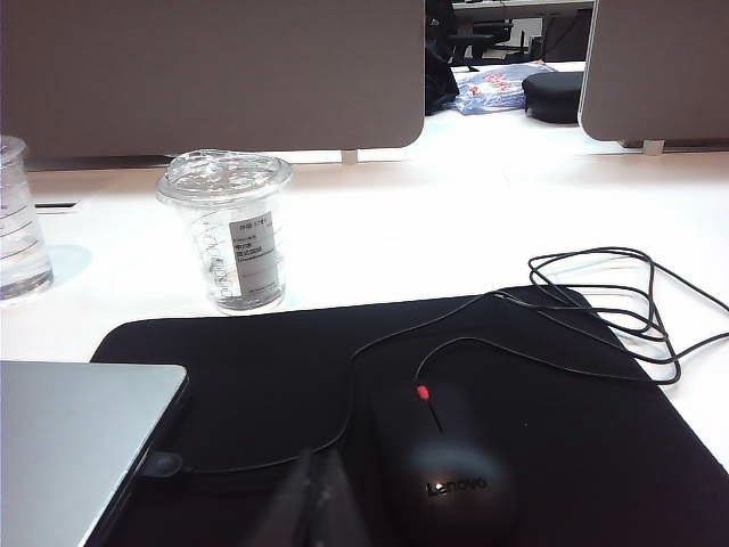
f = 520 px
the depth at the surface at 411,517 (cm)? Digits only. 22.1
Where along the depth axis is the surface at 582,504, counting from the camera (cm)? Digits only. 24.0
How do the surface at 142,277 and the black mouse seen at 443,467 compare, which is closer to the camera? black mouse seen at 443,467
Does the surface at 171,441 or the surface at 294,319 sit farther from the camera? surface at 294,319
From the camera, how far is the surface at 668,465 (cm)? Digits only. 25.6
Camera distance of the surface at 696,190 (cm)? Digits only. 56.8
